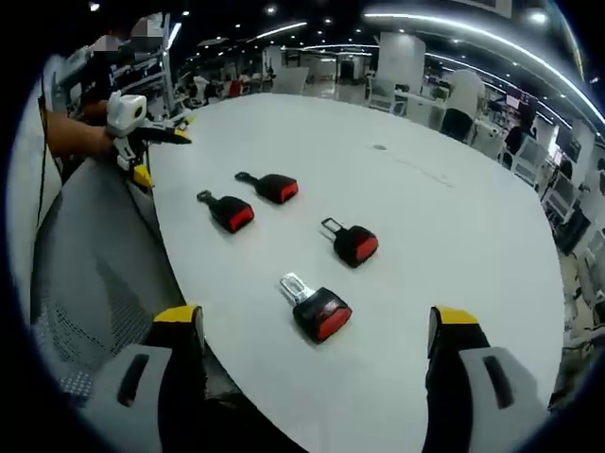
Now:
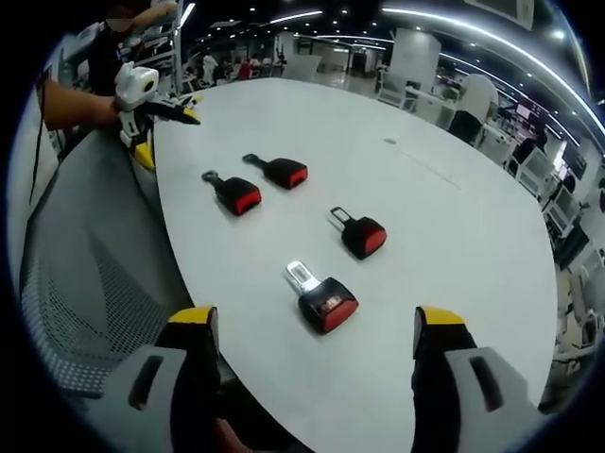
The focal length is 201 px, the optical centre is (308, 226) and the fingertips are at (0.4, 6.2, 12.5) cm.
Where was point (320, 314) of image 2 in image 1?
[314, 323]
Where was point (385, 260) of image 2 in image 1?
[379, 266]
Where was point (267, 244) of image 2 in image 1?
[261, 259]
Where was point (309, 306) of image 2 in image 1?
[303, 316]
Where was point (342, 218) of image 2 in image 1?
[333, 229]
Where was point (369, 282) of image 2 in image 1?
[363, 289]
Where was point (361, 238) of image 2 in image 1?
[353, 247]
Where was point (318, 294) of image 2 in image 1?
[311, 304]
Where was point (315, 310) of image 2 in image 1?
[309, 319]
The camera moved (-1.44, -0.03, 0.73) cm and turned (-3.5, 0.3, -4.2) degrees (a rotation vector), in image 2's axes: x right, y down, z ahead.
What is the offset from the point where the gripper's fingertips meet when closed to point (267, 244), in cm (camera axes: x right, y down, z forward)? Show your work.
Match in image 1: (261, 259)
Lens distortion: small
Without the rotation = (261, 259) rotated by (3.5, -0.3, 4.2) degrees = (258, 243)
Parallax in x = 258 - 267 = -9 px, too small to triangulate
Estimated depth ≈ 27.8 cm
Right of the camera ≈ -5.8 cm
Down from the camera ≈ 2.6 cm
Offset = (right, down, depth) - fingertips = (-5.8, 2.6, 27.8) - (0.4, 6.2, 12.5) = (-6.2, -3.6, 15.3) cm
Would closing now pinch that exact spot? no
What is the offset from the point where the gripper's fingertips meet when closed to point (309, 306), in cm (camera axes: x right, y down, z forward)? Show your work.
Match in image 1: (303, 316)
Lens distortion: too large to triangulate
Estimated depth ≈ 19.9 cm
Right of the camera ≈ 0.2 cm
Down from the camera ≈ 8.4 cm
Offset = (right, down, depth) - fingertips = (0.2, 8.4, 19.9) - (0.4, 6.2, 12.5) = (-0.2, 2.2, 7.4) cm
Would closing now pinch that exact spot? no
